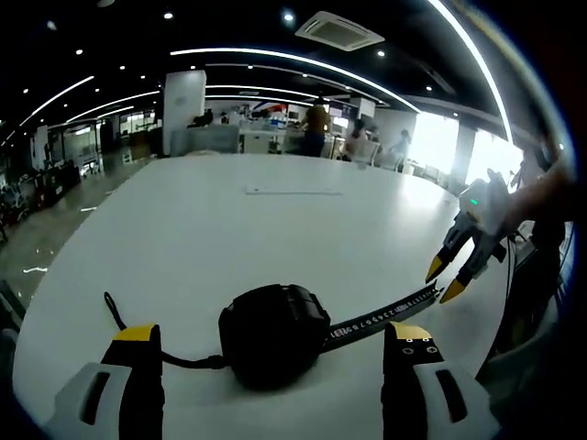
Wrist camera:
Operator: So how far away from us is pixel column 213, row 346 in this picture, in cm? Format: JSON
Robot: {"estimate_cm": 16.0}
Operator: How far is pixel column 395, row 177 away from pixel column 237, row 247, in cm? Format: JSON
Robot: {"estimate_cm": 113.8}
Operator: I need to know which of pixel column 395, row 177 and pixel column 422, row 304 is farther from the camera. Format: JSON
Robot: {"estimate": "pixel column 395, row 177"}
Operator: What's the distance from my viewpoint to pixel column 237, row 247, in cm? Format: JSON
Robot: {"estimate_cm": 29.9}
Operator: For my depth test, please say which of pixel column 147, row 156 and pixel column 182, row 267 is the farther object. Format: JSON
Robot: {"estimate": "pixel column 147, row 156"}
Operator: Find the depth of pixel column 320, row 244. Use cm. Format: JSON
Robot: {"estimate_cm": 33.3}
